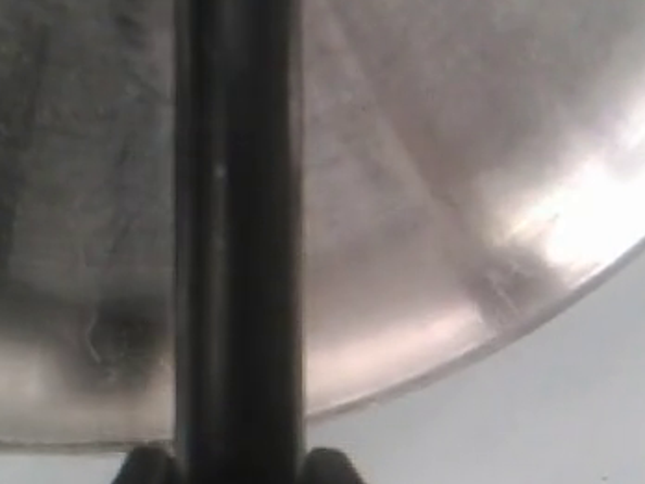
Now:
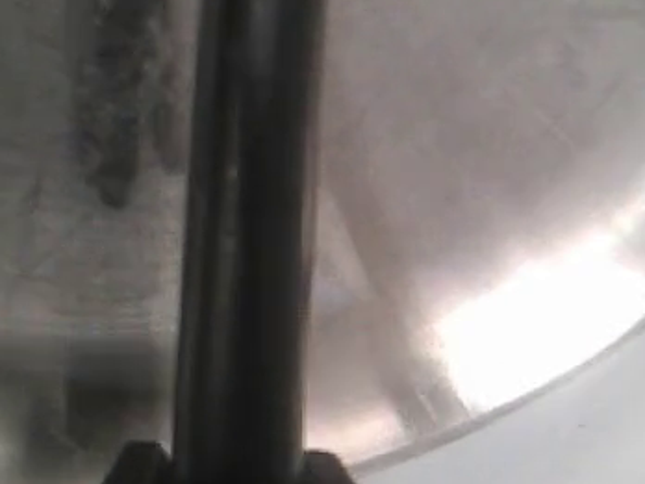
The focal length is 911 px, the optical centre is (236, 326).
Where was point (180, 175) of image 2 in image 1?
hidden
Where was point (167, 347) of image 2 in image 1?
hidden
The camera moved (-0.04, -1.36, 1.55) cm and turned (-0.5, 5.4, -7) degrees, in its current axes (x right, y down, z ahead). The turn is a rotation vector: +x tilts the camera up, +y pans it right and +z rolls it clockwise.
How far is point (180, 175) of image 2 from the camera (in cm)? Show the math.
Same point in image 1: hidden, so can't triangulate
Depth ≈ 13.9 cm
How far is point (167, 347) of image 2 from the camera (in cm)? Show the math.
Same point in image 1: hidden, so can't triangulate
Depth ≈ 15.0 cm
